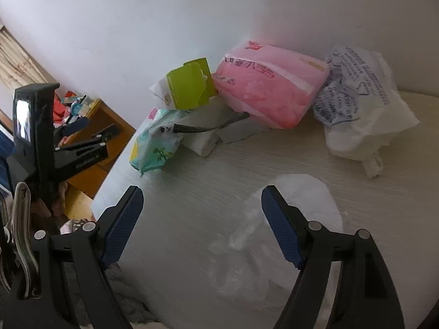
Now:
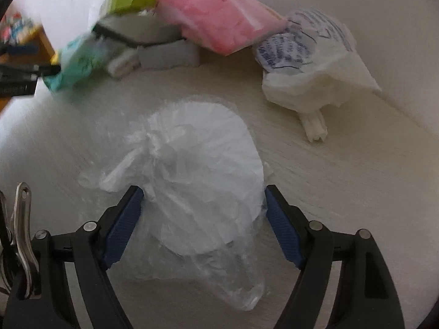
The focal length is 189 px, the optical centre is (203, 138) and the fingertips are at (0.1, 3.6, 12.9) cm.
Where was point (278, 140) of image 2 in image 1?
[347, 186]
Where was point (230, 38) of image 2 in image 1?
[291, 113]
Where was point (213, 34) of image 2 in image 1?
[276, 116]
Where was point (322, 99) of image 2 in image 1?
[373, 147]
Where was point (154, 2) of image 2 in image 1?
[214, 91]
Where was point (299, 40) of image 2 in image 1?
[345, 92]
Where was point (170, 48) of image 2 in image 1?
[243, 124]
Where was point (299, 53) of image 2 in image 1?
[348, 107]
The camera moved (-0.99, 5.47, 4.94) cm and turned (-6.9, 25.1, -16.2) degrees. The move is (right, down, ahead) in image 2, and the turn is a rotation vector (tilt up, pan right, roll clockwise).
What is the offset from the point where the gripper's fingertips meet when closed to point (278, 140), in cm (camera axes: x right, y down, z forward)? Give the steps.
Same point in image 1: (347, 186)
Lens distortion: too large to triangulate
Depth by eye: about 14.9 cm
Right of the camera: about 6.2 cm
Down from the camera: about 0.1 cm
From the fingertips = (right, down, depth) - fingertips = (6.2, 0.1, 14.9) - (0.1, 3.6, 12.9) = (6.1, -3.5, 2.0) cm
Between the fingers? no
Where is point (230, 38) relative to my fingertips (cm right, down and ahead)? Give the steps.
Same point in image 1: (291, 113)
Lens distortion: too large to triangulate
Depth by eye: about 15.0 cm
Right of the camera: about 2.4 cm
Down from the camera: about -8.9 cm
From the fingertips = (right, down, depth) - fingertips = (2.4, -8.9, 15.0) - (0.1, 3.6, 12.9) = (2.3, -12.5, 2.1) cm
Between the fingers? no
